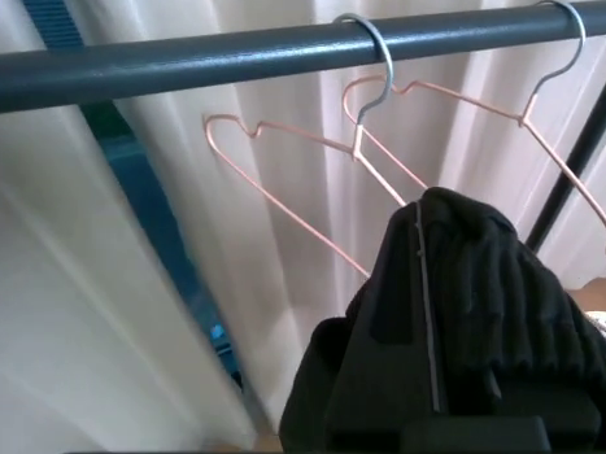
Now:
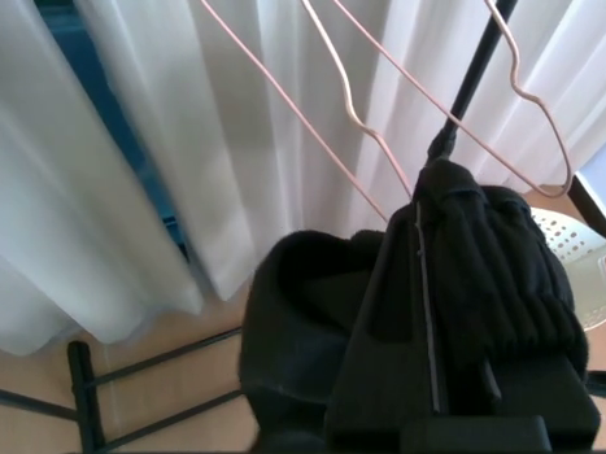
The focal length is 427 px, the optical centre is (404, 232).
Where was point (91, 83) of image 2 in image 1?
[172, 249]
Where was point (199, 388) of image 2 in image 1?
out of view
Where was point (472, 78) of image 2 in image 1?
[547, 222]
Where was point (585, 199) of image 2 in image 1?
out of view
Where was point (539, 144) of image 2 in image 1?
[591, 243]
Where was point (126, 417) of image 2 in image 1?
out of view
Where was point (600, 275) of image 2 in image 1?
out of view
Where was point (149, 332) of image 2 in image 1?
out of view
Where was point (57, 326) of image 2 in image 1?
out of view
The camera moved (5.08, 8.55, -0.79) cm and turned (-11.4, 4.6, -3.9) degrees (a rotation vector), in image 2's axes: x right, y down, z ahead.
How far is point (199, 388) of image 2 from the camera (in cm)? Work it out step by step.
Same point in image 1: out of view, so can't triangulate
Estimated depth ≈ 113.4 cm
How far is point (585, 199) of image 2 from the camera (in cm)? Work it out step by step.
Same point in image 1: out of view, so can't triangulate
Estimated depth ≈ 166.1 cm
